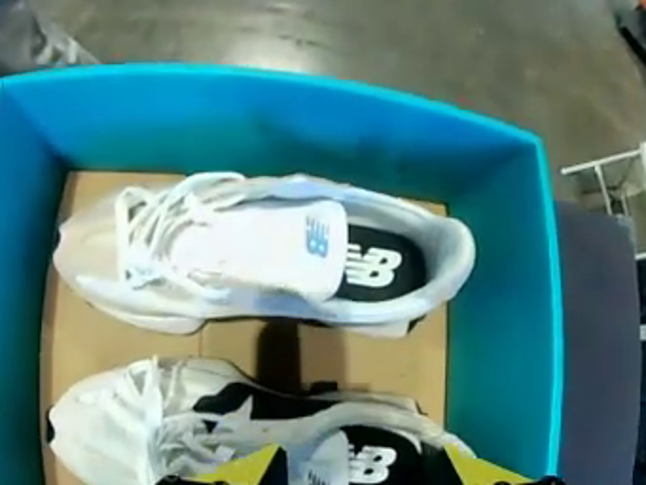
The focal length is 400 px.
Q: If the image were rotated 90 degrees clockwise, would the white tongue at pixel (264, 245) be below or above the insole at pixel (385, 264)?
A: above
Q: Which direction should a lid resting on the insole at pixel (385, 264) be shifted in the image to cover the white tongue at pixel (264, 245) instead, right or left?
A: left
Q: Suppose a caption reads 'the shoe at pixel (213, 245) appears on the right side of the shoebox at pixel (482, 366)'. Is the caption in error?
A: yes
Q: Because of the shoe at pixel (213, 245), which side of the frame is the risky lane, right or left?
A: left
